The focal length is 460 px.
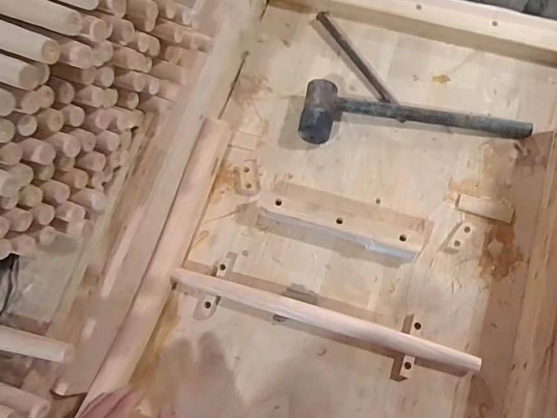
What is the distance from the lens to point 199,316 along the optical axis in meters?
0.627

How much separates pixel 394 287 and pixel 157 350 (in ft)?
1.074

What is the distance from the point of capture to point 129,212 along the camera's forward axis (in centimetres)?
58.1

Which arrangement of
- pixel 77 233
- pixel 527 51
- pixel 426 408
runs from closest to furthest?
pixel 77 233 < pixel 426 408 < pixel 527 51

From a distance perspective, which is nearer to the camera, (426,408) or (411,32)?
(426,408)

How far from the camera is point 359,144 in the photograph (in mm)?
680

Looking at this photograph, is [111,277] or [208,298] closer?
[111,277]

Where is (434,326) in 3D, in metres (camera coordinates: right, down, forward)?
(0.208, 0.157, 0.580)

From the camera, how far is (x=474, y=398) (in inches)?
21.50

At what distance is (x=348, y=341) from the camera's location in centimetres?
58.4

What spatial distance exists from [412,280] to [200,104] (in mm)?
374

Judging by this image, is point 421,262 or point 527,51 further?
point 527,51

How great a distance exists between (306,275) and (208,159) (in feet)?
0.692

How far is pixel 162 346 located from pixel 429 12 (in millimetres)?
632

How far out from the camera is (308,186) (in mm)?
663

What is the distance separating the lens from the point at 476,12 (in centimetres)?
69.3

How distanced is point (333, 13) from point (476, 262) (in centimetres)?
44.9

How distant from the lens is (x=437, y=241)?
0.616 m

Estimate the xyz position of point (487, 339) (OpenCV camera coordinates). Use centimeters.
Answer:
(27.6, 17.2, 56.6)

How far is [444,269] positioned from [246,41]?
1.502 feet

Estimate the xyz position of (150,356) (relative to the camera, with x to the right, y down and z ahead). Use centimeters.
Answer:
(-16.5, 19.5, 61.9)

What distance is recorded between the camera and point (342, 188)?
0.656 metres

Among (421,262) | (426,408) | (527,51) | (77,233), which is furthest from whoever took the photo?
(527,51)
